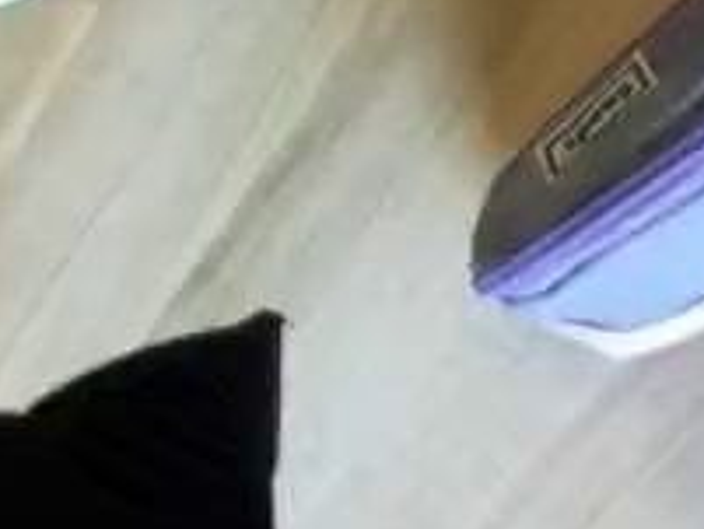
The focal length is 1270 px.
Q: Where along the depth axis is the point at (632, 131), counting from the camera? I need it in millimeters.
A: about 306 millimeters
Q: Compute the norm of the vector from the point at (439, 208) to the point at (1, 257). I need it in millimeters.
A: about 190 millimeters
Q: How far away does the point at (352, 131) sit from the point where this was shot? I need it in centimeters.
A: about 43.5 centimeters
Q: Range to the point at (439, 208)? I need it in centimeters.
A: about 42.3 centimeters
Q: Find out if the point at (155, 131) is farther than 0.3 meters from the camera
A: yes
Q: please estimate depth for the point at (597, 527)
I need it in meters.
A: about 0.407 meters
